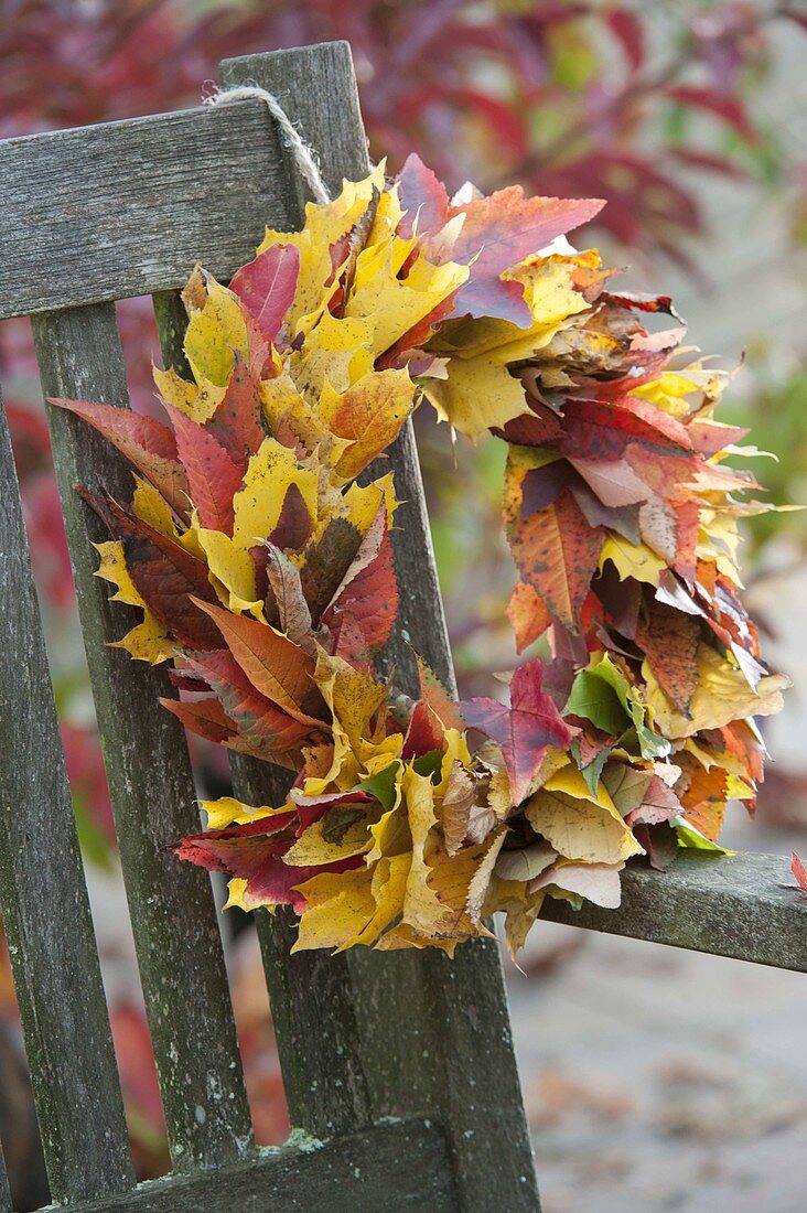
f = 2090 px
| measured depth of the yellow leaf at 323,240 | 0.98 m. |
| point 116,162 depth | 1.00 m. |
| estimated depth of the autumn leaf wreath at 323,569 | 0.96 m. |
| depth reading for the twine string at 286,131 | 1.04 m. |
